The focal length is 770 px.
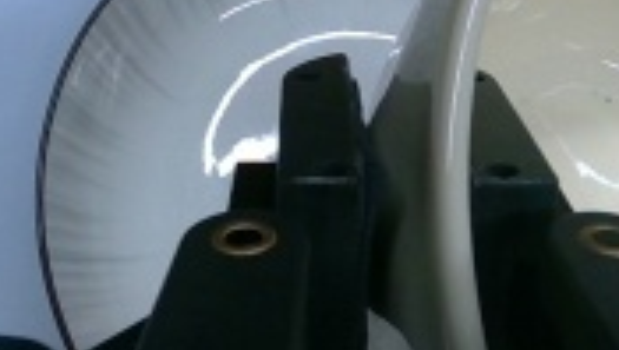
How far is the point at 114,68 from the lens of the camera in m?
0.200

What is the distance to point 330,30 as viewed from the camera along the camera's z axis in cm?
23.4

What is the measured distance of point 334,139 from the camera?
89 millimetres

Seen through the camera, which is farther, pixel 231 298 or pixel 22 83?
pixel 22 83

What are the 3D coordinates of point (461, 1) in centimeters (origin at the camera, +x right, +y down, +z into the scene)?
(1.7, -1.9, 8.5)

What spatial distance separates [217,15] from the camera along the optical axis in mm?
221

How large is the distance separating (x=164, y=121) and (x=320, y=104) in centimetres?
12.1

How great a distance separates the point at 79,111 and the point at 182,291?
0.435 ft

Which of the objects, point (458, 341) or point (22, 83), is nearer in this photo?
point (458, 341)

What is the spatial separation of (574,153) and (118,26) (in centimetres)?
11.7

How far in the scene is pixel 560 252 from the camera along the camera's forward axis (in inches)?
2.78

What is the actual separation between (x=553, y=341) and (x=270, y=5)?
0.576ft

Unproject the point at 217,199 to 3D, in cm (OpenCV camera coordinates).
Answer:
(-2.5, 0.7, 21.3)

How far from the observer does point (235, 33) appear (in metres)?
0.225

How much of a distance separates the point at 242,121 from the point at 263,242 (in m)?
0.149

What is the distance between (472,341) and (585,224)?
0.016 meters

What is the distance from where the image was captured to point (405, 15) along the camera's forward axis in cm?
23.7

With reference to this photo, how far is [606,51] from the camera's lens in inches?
5.84

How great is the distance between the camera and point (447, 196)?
78 mm

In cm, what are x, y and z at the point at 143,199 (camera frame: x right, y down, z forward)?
(-4.3, 0.6, 20.3)
